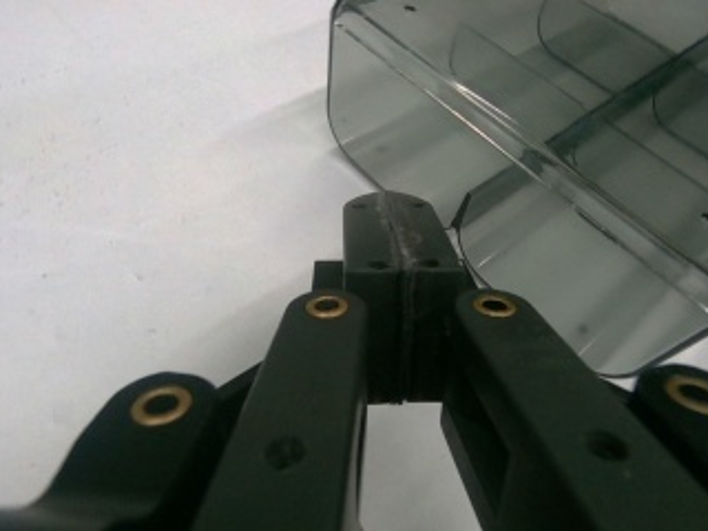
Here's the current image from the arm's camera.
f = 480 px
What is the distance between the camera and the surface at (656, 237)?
9.9 cm
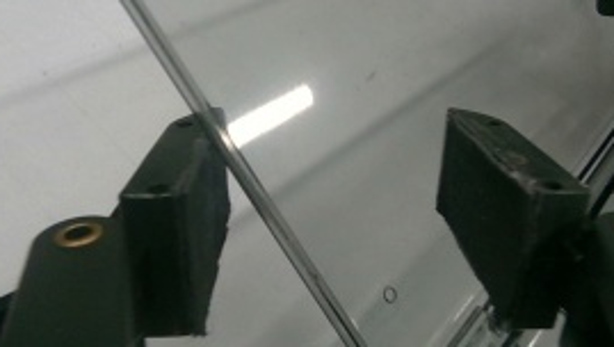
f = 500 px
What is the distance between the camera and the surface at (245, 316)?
14.1 cm
